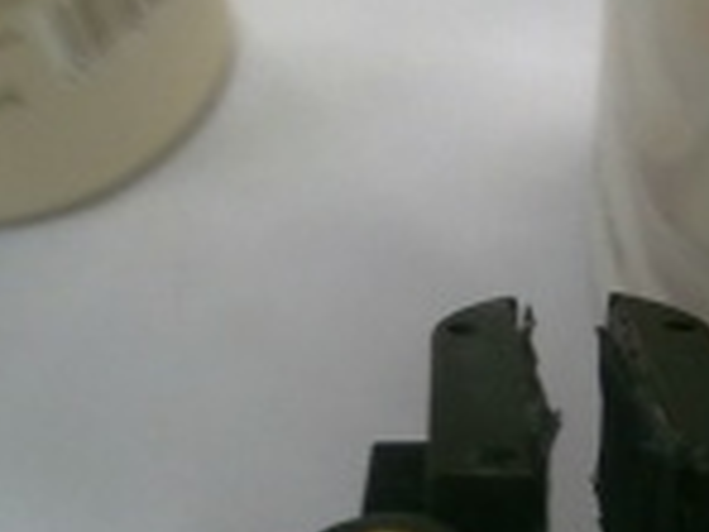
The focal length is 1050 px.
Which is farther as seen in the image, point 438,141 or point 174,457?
point 438,141

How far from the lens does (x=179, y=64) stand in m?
0.179

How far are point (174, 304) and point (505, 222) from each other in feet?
0.179

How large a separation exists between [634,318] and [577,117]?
0.295 feet

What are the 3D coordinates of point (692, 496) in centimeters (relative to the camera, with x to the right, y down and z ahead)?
(2.4, 1.7, 7.2)

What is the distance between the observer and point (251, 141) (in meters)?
0.190

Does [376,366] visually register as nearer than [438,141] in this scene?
Yes

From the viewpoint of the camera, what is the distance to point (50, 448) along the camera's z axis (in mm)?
157

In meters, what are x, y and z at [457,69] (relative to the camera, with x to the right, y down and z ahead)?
(0.019, -0.036, 0.193)

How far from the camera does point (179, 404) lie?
159 millimetres

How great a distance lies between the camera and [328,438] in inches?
5.95

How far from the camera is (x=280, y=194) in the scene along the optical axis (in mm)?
181

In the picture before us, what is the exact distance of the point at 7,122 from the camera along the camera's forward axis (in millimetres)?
165

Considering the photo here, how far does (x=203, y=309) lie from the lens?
0.169 m

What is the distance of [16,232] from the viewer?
18.5 cm

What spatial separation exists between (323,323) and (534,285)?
0.033 metres

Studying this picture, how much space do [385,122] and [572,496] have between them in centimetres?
7.9

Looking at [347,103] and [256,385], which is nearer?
[256,385]

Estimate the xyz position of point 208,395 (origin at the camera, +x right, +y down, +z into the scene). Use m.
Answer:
(-0.021, 0.020, 0.159)

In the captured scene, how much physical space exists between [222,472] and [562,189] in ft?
0.235
